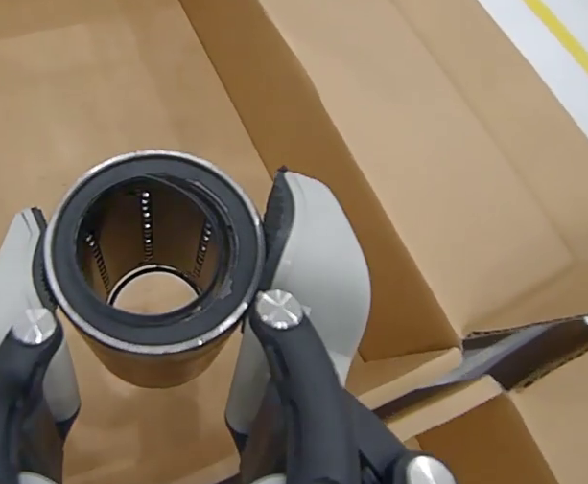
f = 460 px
| sensor-to-open cardboard box seen at (34, 88) distance (cm) | 25.0 |
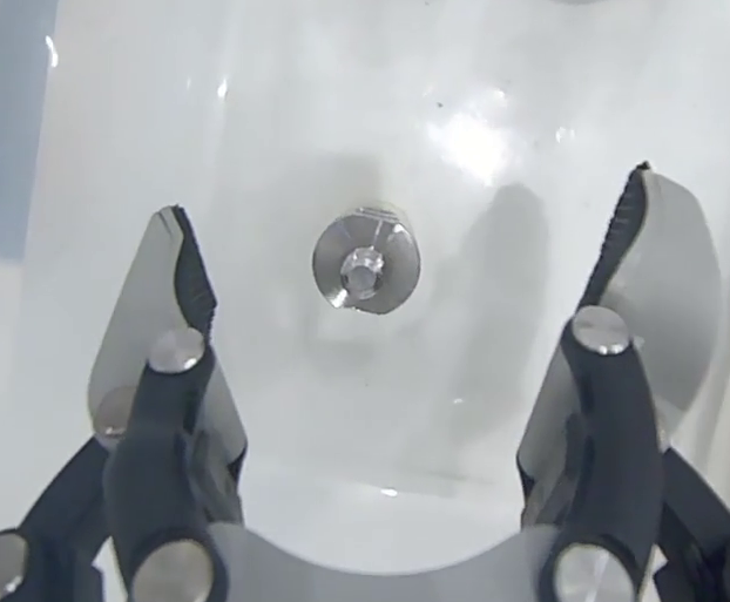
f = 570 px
| sensor-to-small stud seen at (365, 262) distance (cm) | 12.8 |
